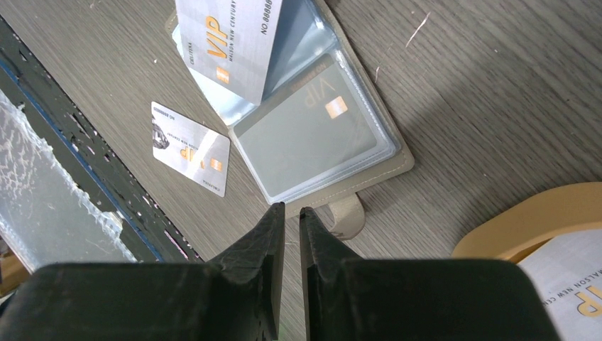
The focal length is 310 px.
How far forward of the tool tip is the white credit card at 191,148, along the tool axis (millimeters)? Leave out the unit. 93
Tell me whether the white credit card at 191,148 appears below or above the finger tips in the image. above
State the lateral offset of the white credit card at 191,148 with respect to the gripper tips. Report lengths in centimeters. 8.2 to the left
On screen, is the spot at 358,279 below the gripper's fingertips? yes
